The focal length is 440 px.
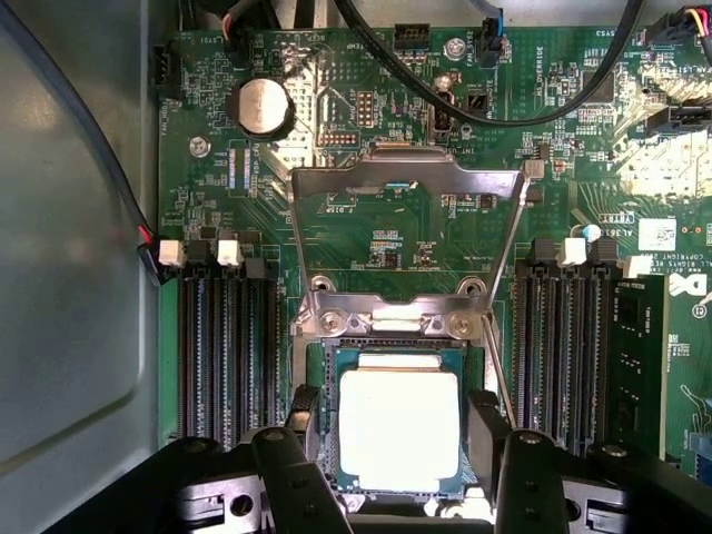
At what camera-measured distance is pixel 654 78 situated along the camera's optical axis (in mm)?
156

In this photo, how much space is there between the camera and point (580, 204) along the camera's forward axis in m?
0.16

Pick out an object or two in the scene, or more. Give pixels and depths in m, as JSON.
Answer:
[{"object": "cpu", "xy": [399, 427], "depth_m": 0.154}]

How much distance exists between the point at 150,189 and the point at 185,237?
0.070 ft

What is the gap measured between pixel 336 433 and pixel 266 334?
0.04m

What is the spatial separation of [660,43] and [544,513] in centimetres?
16.8

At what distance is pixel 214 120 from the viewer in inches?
6.47

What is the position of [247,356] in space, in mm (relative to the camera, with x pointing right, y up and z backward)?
(-40, -32, -163)

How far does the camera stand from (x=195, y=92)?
0.16 meters

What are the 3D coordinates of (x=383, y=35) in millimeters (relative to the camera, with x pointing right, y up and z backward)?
(10, 87, -160)

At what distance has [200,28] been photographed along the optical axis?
0.17 m

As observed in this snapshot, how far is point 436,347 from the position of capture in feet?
0.51

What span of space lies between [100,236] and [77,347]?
0.03 metres

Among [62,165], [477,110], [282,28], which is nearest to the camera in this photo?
[62,165]

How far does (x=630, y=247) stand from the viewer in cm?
15.9

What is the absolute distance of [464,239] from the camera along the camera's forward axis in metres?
0.16

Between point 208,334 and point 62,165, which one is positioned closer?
point 62,165

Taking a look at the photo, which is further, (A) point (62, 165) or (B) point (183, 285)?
(B) point (183, 285)
